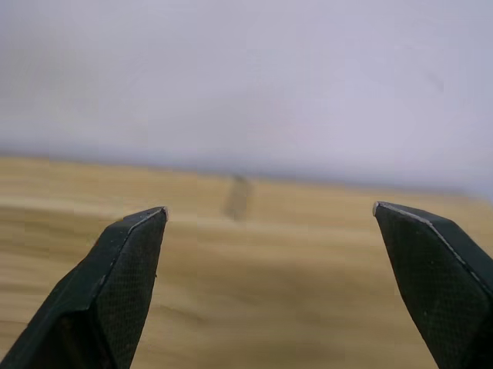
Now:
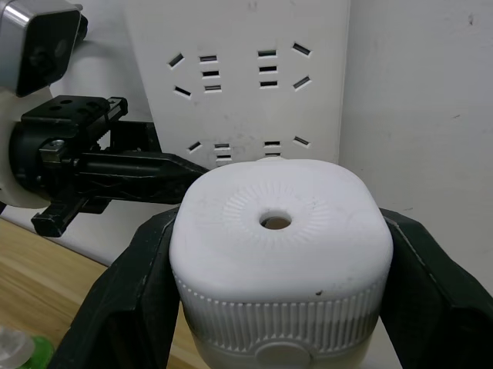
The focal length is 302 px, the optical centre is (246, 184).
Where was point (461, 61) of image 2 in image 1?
out of view
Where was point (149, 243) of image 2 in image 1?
on the gripper
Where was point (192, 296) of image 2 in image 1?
moved
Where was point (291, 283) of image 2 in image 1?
out of view
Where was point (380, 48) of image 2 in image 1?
out of view
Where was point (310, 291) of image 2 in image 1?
out of view
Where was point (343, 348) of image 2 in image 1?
out of view
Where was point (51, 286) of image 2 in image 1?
out of view
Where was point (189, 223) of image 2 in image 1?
out of view
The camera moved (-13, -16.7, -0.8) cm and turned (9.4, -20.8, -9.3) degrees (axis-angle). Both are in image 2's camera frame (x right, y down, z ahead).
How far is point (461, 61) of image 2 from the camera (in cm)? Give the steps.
In image 1: out of view, so can't triangulate
Estimated depth ≈ 14.8 cm
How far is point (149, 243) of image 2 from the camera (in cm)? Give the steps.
In image 1: it moves with the camera, so can't triangulate
Estimated depth ≈ 7.3 cm
